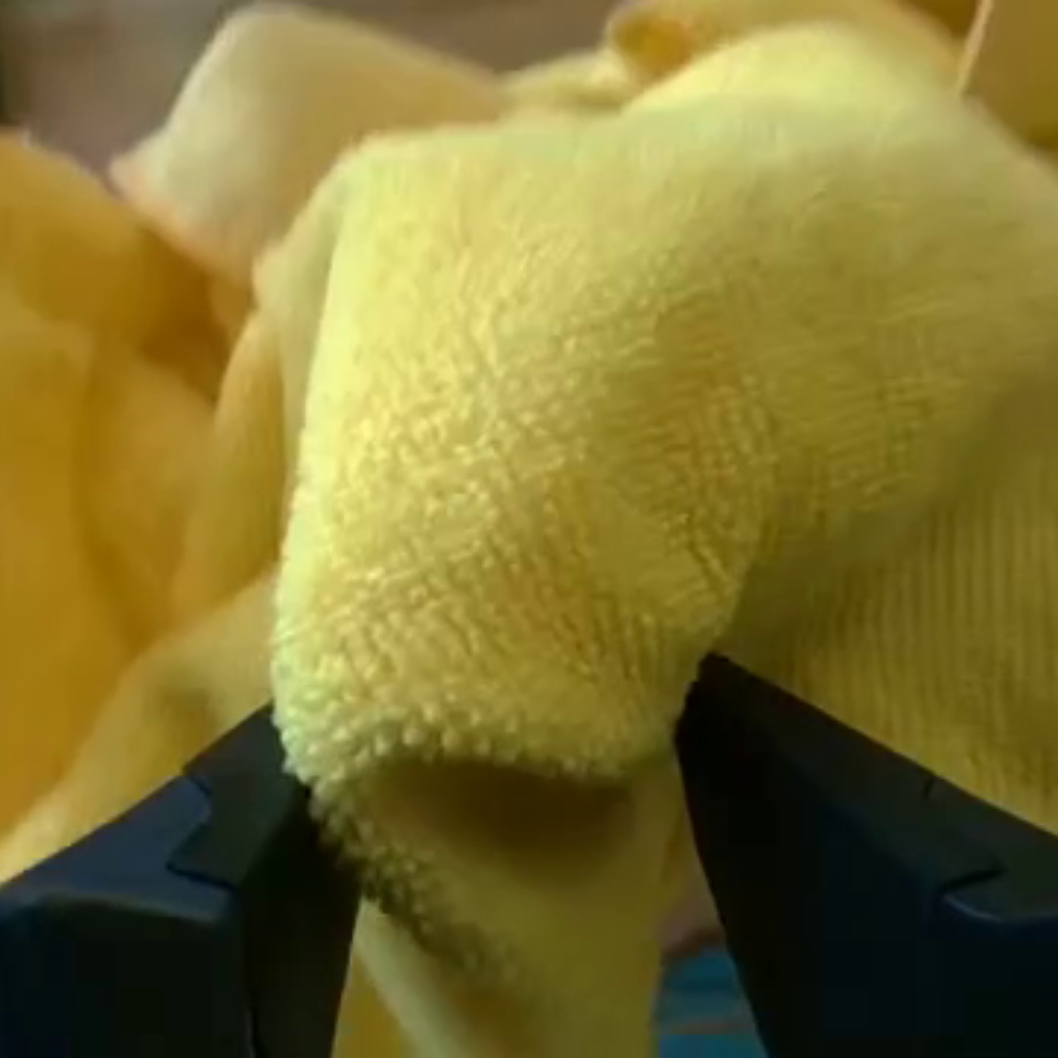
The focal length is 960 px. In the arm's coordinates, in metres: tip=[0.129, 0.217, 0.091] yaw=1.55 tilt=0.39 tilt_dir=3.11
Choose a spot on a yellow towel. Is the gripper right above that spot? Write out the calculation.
Yellow towel: at (686, 504)
Spot straight below the gripper: (541, 703)
Offset right in the picture ≈ 0.011 m
Offset up in the picture ≈ 0.020 m
Picture right, in the arm's axes = (cos(yaw), sin(yaw)) = (cos(1.55), sin(1.55)) = (0.021, 1.000)
Picture up, in the arm's axes = (-sin(yaw), cos(yaw)) = (-1.000, 0.021)
Move = offset right × picture right + offset up × picture up = 0.011 × (0.021, 1.000) + 0.020 × (-1.000, 0.021) = (-0.020, 0.011) m
Goal = tip + move = (0.129, 0.217) + (-0.020, 0.011) = (0.109, 0.228) m
Length of the move = √((-0.020)² + 0.011²) = 0.023 m
Lined up (within 0.02 m)? 0.023 ≥ 0.02, so no
